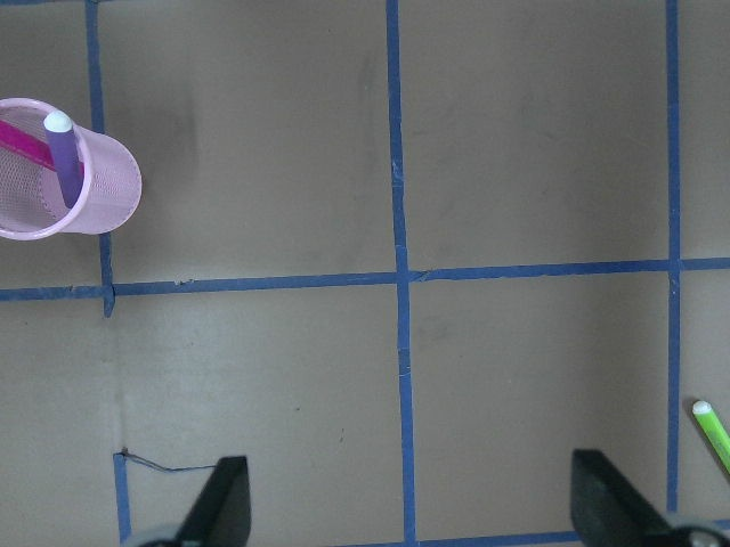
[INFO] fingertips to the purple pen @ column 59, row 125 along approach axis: 175 mm
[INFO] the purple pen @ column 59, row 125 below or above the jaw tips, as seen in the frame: above
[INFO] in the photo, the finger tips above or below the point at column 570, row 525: above
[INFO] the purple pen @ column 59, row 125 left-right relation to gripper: left
